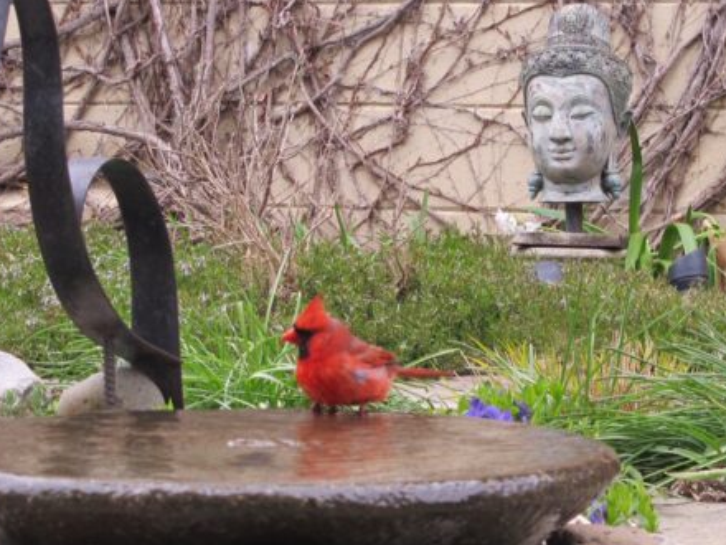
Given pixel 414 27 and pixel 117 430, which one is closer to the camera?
pixel 117 430

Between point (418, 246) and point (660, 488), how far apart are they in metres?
5.61

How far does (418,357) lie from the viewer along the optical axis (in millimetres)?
10608

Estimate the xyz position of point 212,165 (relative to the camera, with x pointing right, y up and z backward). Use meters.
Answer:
(-0.67, 0.48, -12.74)

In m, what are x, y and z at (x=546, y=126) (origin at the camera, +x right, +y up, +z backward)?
(0.89, 0.71, -13.77)

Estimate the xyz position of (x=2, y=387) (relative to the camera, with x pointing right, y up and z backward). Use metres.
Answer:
(-0.95, -0.30, -7.52)

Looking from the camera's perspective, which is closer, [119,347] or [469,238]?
[119,347]

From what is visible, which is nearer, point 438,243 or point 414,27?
point 438,243

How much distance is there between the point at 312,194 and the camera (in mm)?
16488

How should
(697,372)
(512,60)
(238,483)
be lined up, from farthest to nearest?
(512,60), (697,372), (238,483)

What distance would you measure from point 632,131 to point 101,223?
3.07 meters

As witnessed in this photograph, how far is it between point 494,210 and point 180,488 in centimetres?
1265

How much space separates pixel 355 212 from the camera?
16.8 m

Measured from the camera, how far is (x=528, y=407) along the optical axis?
24.8ft

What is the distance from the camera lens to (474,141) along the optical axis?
16.3 metres

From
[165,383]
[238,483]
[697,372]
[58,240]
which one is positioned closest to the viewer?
[238,483]

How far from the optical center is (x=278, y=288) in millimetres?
11287

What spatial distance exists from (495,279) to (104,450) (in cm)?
733

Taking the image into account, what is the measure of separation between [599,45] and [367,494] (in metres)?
10.1

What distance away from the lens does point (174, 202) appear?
48.6 ft

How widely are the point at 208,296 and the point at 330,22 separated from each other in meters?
5.75

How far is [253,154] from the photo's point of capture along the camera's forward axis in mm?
12819

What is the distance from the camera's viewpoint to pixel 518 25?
647 inches
